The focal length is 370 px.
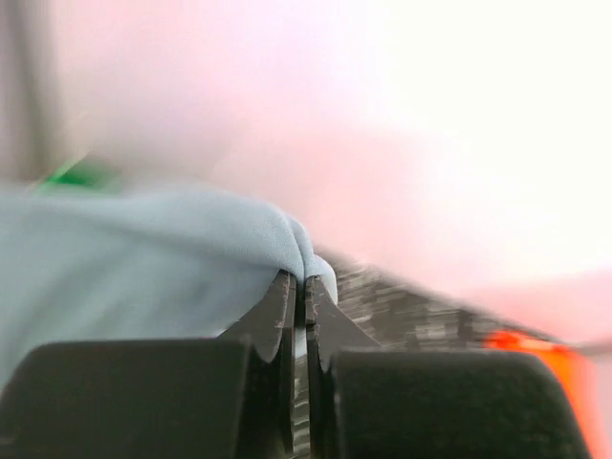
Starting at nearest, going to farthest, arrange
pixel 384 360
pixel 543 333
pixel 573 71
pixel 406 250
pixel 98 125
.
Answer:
1. pixel 384 360
2. pixel 573 71
3. pixel 98 125
4. pixel 406 250
5. pixel 543 333

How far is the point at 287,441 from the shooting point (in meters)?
0.08

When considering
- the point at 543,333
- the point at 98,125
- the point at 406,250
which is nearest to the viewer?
the point at 98,125

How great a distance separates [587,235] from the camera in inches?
22.03

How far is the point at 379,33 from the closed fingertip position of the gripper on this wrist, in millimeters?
289

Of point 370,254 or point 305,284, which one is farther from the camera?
point 370,254

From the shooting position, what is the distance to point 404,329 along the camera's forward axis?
0.71 m

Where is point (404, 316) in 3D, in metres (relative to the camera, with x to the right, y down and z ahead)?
(0.187, 0.161, 0.722)

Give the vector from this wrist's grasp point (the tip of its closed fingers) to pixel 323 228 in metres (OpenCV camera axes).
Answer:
(0.029, -0.028, 0.483)

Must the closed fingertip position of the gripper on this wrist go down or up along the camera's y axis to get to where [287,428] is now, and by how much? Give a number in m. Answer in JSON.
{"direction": "down", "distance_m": 0.017}

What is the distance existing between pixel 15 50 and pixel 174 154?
19.6cm

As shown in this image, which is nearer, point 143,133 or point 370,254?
point 143,133

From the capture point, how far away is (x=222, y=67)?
392 millimetres

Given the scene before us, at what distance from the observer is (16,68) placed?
0.40 meters

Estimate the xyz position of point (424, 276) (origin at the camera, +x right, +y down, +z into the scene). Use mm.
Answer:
(230, 86, 736)

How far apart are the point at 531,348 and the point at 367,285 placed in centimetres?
41.3

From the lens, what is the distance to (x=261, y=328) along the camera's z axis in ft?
0.28

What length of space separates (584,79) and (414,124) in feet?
0.53

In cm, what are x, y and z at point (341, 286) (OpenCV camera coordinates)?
(6.3, 9.8, 68.7)

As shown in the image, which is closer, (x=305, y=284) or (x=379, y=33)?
(x=305, y=284)

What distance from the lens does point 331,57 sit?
369 mm

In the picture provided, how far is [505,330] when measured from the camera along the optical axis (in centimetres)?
82.7

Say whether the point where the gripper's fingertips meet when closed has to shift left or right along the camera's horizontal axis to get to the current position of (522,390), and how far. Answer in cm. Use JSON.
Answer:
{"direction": "right", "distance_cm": 2.0}

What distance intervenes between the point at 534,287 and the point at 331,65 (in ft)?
1.98

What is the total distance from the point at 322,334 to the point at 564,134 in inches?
17.78

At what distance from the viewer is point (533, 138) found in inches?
16.53

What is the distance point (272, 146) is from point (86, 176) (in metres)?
0.27
